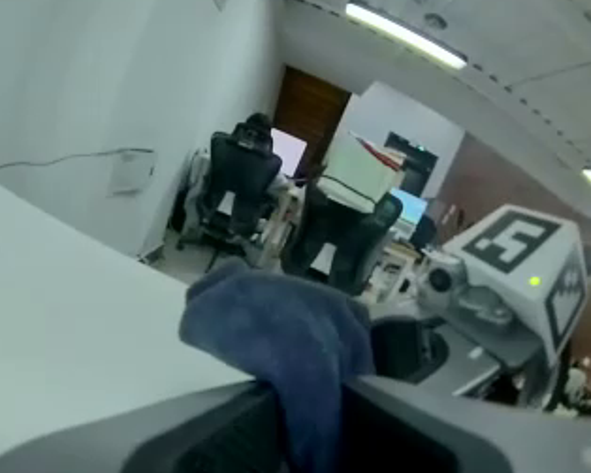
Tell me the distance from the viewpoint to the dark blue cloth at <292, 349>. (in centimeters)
Looks like 9.9 centimeters.
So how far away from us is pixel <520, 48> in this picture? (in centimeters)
About 189.0 centimeters from the camera.
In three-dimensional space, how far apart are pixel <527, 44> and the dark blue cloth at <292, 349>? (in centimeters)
Estimated: 315.9 centimeters.
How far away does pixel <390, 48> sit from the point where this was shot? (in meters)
It's 2.848 meters away.
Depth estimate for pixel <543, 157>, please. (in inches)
I'd estimate 126.8 inches.
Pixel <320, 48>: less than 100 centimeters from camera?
Nope.
